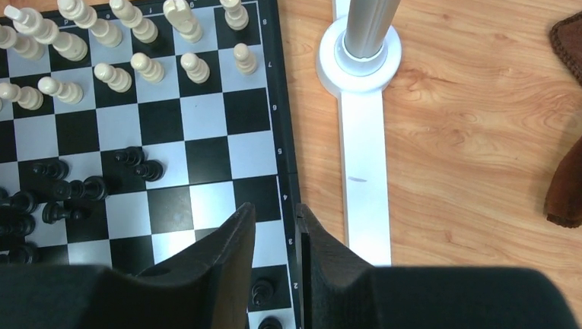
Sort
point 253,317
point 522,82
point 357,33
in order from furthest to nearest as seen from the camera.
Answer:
point 522,82, point 253,317, point 357,33

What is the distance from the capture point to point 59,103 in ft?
0.786

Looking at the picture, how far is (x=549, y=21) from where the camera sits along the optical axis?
0.831 feet

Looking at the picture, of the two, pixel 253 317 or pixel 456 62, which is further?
pixel 456 62

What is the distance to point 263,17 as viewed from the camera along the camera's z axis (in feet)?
0.787

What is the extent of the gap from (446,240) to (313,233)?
0.185 m

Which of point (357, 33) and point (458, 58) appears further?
point (458, 58)

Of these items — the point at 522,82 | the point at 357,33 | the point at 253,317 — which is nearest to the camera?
the point at 357,33

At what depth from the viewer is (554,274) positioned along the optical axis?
0.245 meters

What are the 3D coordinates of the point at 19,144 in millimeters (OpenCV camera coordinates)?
(-202, -15, 239)

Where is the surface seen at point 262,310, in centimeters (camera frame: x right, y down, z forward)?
(-2.1, 10.4, 23.2)

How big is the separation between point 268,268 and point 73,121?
0.180m

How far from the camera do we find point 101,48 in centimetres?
24.0

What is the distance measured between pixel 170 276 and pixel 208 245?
27 mm

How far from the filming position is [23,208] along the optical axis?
0.228 metres

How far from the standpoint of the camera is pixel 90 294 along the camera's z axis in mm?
32

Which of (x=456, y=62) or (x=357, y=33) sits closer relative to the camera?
(x=357, y=33)

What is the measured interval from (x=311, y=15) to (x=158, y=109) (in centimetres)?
13.7

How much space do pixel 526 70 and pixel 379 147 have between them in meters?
0.135

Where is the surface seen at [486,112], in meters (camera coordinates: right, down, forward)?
(0.150, -0.039, 0.251)

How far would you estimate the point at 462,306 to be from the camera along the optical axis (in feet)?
0.102

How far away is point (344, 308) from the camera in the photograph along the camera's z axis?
0.044 metres

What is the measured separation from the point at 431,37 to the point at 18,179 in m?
0.330
